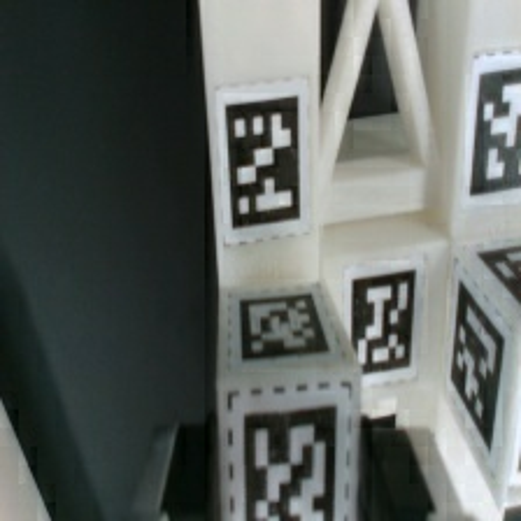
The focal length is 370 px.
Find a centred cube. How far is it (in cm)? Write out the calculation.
Pixel: (289, 377)
Opposite edges: (219, 402), (357, 402)
Size in the image = 357 - 219 = 138 px
Actual size ≈ 2.8 cm
Distance = focal length * actual size / size in the image = 370 * 2.8 / 138 = 7.5 cm
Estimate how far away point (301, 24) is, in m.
0.10
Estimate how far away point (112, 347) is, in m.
0.23
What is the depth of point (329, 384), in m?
0.07
